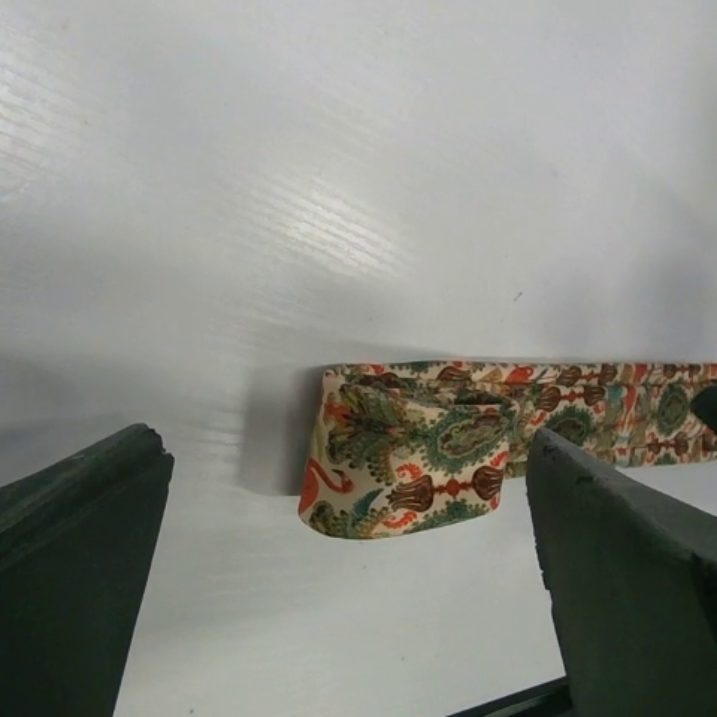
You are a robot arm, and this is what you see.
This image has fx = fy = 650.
Prompt: Do you know how far the fingertips are from the fabric at <427, 424>? Reply in plain English.
Response: Approximately 43 mm.

